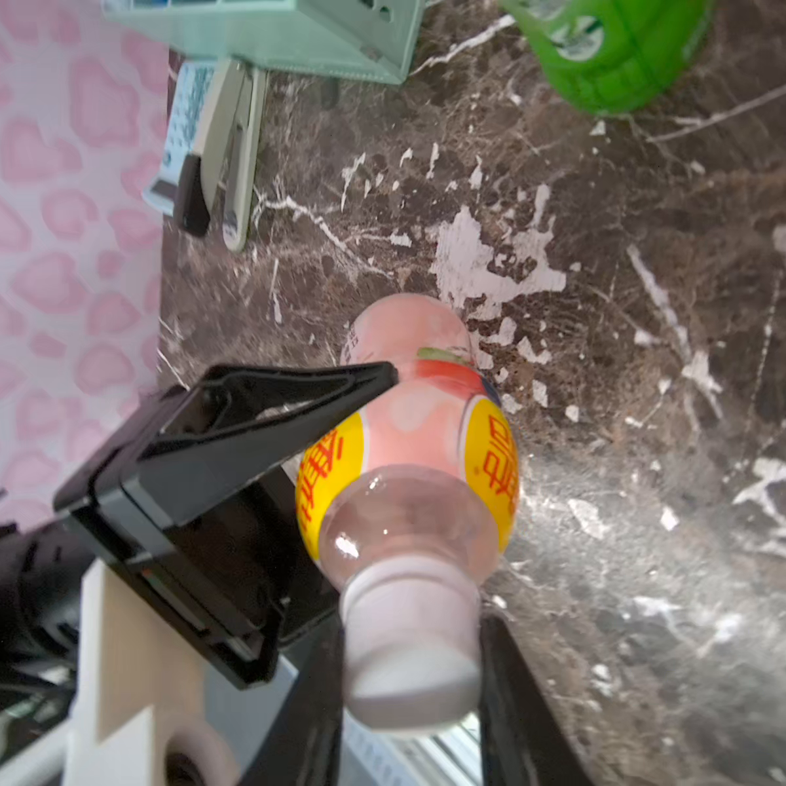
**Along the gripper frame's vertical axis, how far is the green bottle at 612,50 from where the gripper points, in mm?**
123 mm up

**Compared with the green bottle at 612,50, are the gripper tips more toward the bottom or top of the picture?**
bottom

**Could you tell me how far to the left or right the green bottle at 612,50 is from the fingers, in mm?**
76 mm right

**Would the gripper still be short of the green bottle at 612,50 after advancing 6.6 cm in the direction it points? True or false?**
true

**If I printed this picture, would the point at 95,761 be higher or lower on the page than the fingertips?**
lower

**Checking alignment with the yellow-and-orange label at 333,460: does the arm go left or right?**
left

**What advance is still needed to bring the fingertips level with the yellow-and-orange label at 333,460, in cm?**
4 cm

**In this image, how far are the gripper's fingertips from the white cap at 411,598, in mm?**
16 mm

